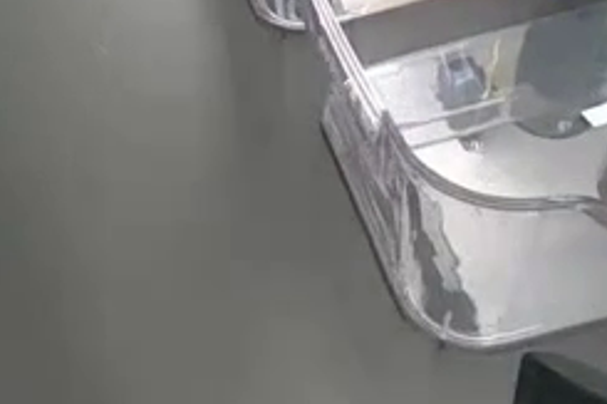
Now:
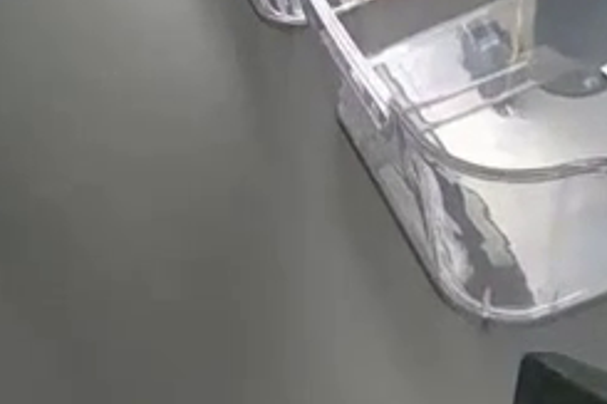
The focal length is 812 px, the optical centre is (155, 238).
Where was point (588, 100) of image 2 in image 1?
[560, 142]
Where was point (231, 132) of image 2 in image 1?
[213, 127]
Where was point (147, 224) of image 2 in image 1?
[119, 207]
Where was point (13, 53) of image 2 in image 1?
[3, 19]
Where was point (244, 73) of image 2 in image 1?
[232, 70]
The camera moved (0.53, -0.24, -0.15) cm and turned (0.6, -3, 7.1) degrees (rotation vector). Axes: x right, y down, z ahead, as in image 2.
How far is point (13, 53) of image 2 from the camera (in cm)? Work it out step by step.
Match in image 1: (3, 19)
Lens distortion: small
With the camera's turn undone = (3, 19) rotated by (-0.6, 3, -7.1) degrees = (22, 48)
Shift in x = 22 - 13 = 9 px, too small to triangulate
Estimated depth ≈ 45.8 cm
